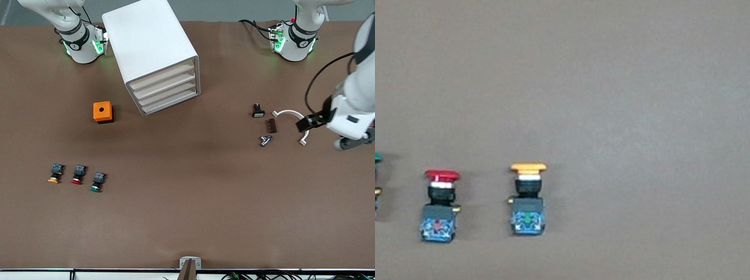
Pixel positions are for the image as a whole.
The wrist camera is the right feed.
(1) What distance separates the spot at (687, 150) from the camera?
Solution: Around 63.1 cm
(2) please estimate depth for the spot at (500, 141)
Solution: Around 63.0 cm
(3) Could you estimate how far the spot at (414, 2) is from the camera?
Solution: Around 64.4 cm
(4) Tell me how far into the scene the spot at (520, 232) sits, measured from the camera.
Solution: Around 59.6 cm
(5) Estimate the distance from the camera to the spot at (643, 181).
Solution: Around 62.8 cm
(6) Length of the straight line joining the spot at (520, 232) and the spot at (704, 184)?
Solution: Around 21.3 cm
